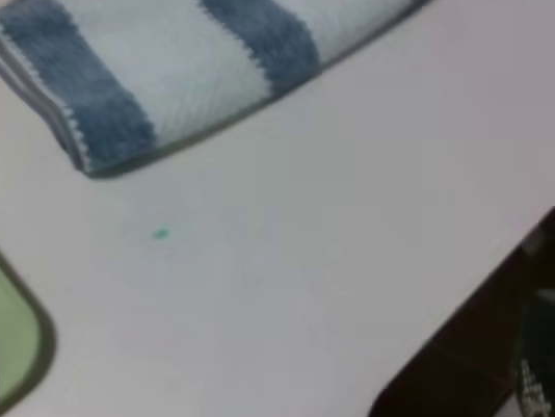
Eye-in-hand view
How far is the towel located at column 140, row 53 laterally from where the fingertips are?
left 64 mm
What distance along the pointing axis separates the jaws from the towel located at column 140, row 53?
354 mm
